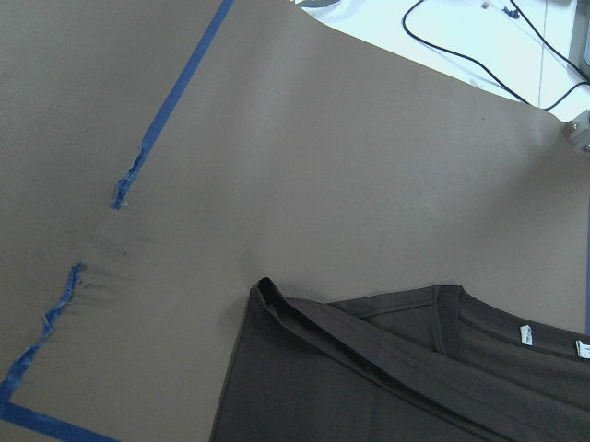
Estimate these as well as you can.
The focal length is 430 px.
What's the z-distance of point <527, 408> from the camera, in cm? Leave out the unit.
32.5
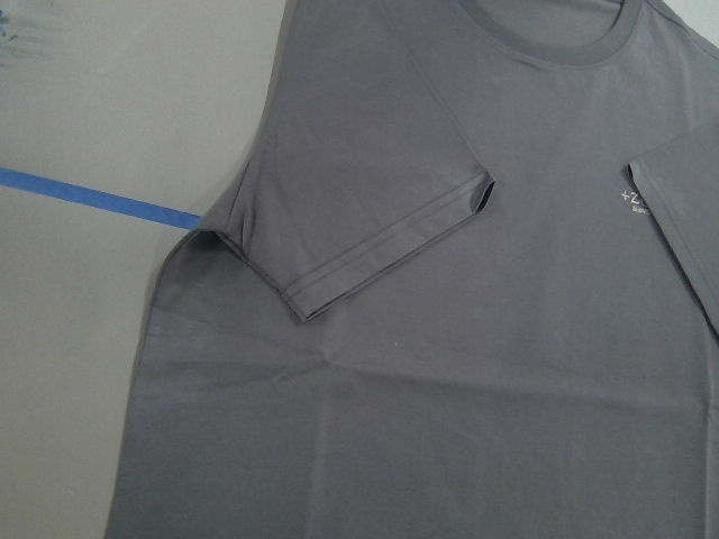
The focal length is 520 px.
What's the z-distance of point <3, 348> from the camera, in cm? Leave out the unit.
27.7
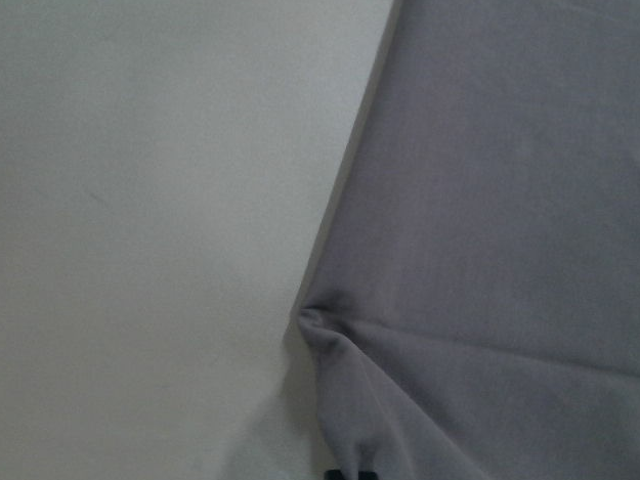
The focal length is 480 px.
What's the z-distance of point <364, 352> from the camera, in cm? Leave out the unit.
18.3
